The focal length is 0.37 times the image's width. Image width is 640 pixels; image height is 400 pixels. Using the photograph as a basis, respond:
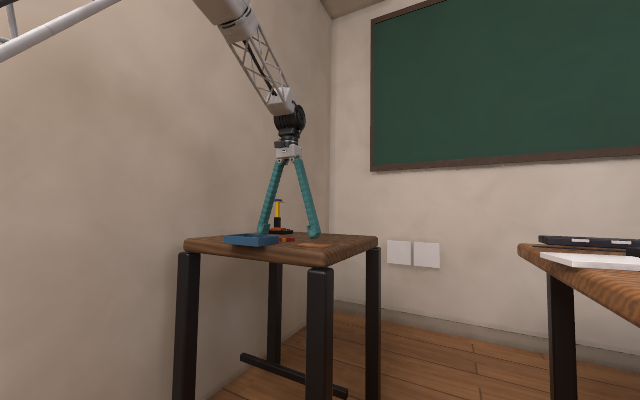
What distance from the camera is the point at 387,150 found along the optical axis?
6.783 feet

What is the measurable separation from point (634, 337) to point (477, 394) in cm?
103.8

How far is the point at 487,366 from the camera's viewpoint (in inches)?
56.26

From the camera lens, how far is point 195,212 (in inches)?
43.53

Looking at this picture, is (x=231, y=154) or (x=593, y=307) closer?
(x=231, y=154)

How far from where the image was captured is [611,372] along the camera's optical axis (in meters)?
1.39

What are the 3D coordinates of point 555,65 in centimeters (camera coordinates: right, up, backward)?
(149.1, 85.1, -160.8)

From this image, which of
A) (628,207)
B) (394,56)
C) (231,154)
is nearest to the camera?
(231,154)

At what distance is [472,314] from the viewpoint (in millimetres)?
1768

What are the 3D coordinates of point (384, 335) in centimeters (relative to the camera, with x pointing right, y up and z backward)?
(45.1, -94.8, -177.7)

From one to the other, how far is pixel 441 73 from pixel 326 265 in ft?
6.21

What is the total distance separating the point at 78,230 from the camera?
758mm

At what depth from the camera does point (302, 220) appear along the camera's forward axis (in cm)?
189.9

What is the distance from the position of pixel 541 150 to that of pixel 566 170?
18.5 cm

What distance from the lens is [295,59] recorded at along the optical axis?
1838mm

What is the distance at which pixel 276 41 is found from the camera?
5.374 feet

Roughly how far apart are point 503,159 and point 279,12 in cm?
177.7

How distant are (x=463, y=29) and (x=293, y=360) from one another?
8.245 feet

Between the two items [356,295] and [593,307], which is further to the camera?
[356,295]

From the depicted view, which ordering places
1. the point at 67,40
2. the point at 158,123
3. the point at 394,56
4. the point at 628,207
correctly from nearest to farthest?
the point at 67,40
the point at 158,123
the point at 628,207
the point at 394,56

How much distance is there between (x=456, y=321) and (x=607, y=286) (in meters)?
1.63

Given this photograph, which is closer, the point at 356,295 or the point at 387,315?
the point at 387,315

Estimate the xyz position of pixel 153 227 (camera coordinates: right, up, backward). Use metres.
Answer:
(-0.622, -0.103, -0.949)
